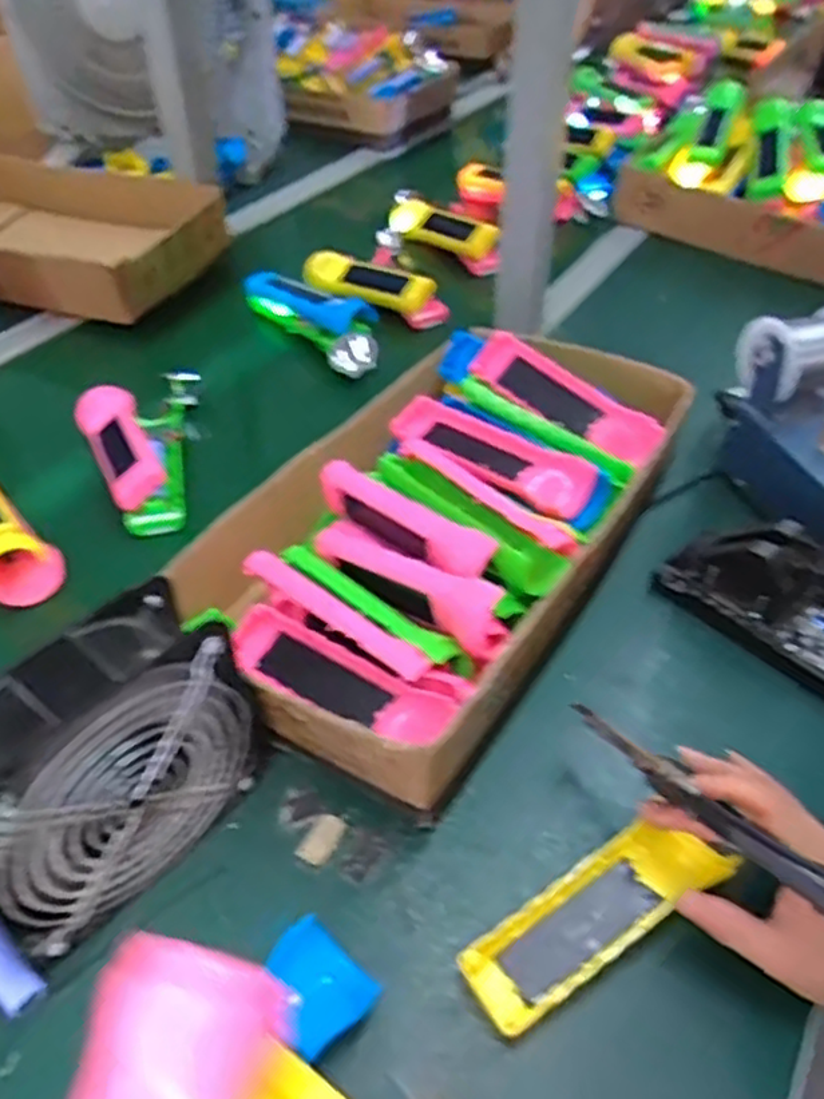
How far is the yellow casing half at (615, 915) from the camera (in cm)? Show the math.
Opposite edges: (479, 1006), (700, 839)
Physical size: about 14.4 cm
Apparent size = sqrt((700 - 479)^2 + (1006 - 839)^2) = 277 px
Focal length: about 820 px
Distance = focal length * physical size / apparent size = 820 * 14.4 / 277 = 42.6 cm
